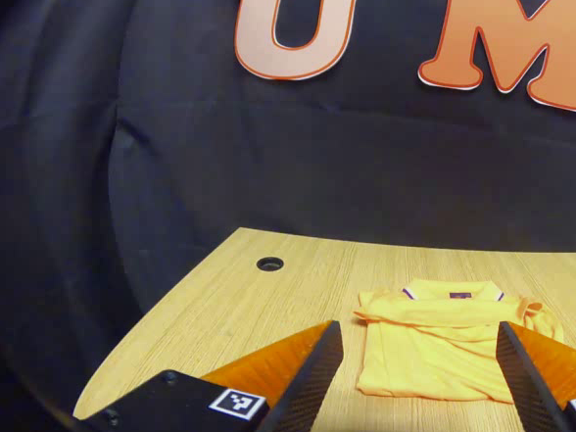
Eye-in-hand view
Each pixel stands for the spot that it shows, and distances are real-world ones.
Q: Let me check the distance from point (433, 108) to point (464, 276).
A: 15.4 in
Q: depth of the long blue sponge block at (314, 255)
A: I don't see any long blue sponge block in this image.
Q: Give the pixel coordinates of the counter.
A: (235, 295)
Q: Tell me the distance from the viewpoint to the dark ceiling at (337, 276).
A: I can't find the dark ceiling in this picture.
